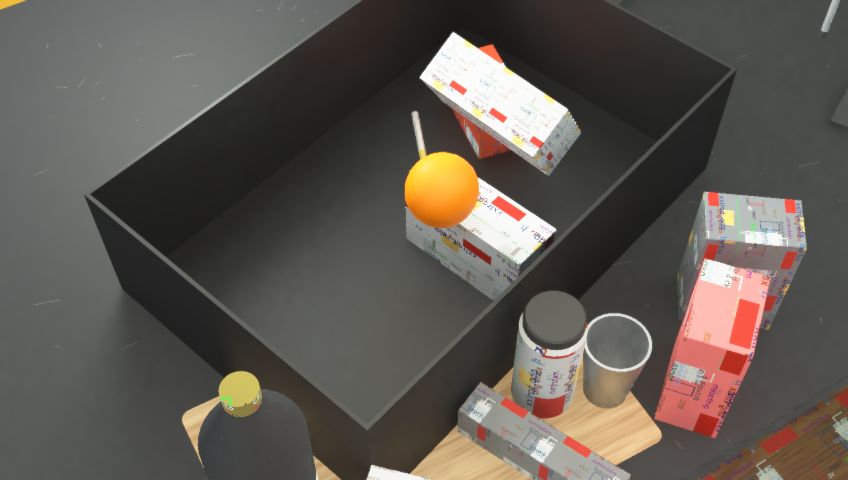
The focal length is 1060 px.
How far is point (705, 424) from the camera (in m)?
1.090
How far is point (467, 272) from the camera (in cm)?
120.6
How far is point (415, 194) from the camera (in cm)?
110.0
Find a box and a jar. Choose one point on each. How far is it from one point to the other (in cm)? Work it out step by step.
Box: pixel (713, 347), depth ~ 98.4 cm
Jar: pixel (549, 353), depth ~ 101.2 cm
Gap in the image plane ~ 14.9 cm
Depth gap = 101.2 - 98.4 = 2.8 cm
Distance = sqrt(gap in the image plane**2 + depth gap**2) = sqrt(14.9**2 + 2.8**2) = 15.2 cm
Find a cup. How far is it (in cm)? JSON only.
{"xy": [616, 351], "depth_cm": 112.3}
